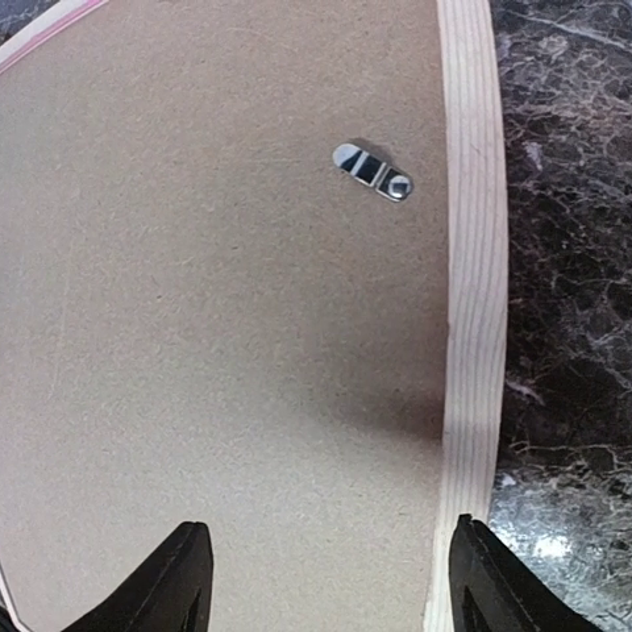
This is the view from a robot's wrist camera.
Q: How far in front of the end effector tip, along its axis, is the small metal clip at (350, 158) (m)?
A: about 0.065 m
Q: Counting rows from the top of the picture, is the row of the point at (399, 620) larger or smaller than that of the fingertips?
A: larger
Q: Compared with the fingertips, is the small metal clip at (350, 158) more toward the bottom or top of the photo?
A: top
